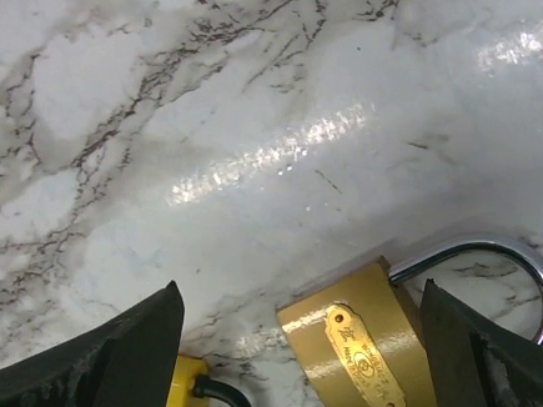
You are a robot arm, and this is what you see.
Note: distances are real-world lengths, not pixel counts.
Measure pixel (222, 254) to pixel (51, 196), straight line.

They're about 96 mm apart.

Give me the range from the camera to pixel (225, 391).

That's 218 mm.

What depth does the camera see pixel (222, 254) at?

About 218 mm.

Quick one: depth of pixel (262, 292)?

About 213 mm from the camera.

